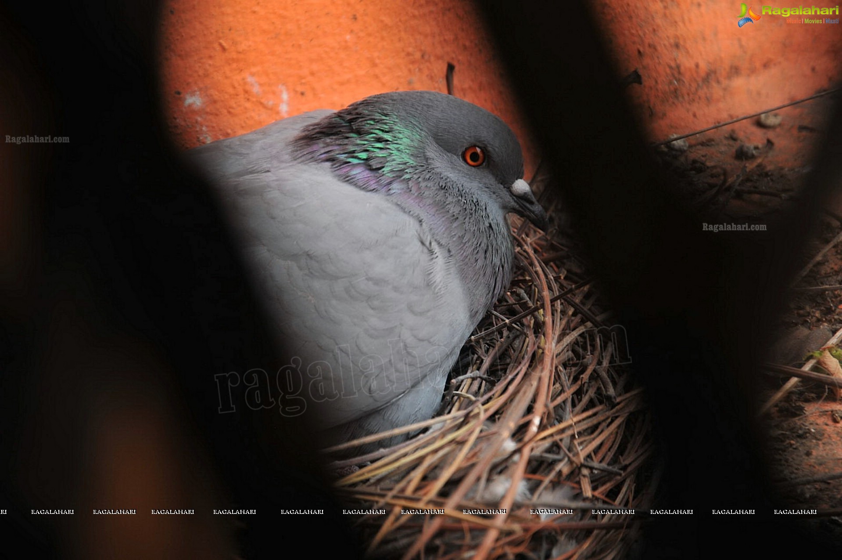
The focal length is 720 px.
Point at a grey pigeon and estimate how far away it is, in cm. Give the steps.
Position in the image: (373, 248)
Endpoints: (345, 440), (395, 94)
Size in pixels = √((395 - 345)² + (440 - 94)²) = 350 px
Physical size ≈ 13.5 cm
Depth = focal length × physical size / size in pixels = 720 × 13.5 / 350 = 27.8 cm
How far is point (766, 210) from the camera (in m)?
0.311
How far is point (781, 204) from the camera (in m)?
0.311
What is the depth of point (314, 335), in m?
0.260
